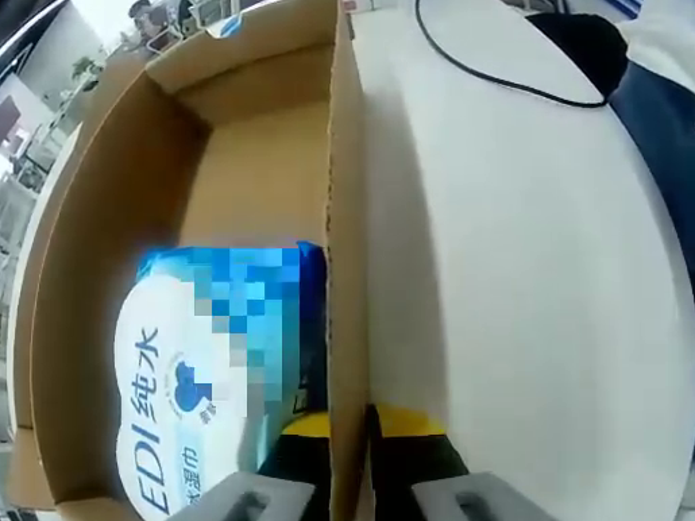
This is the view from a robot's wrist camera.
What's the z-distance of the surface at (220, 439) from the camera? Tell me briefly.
About 6.5 cm from the camera.
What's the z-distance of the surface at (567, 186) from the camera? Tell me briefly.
About 13.4 cm from the camera.
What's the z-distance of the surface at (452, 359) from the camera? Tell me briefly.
About 11.7 cm from the camera.
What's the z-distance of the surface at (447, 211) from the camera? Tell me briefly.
About 14.3 cm from the camera.
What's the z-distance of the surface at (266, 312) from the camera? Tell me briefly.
About 8.5 cm from the camera.
